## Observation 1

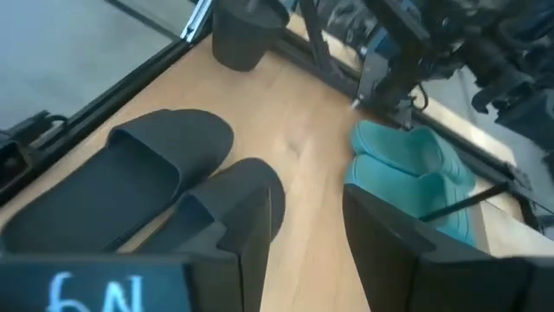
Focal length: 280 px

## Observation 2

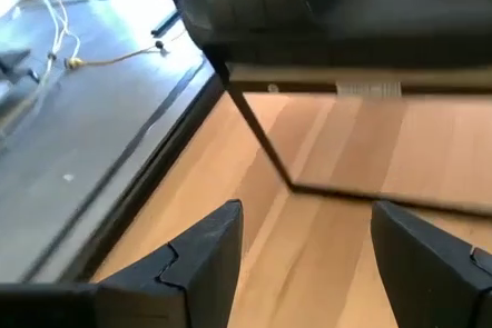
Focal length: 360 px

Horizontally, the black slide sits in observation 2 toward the right.
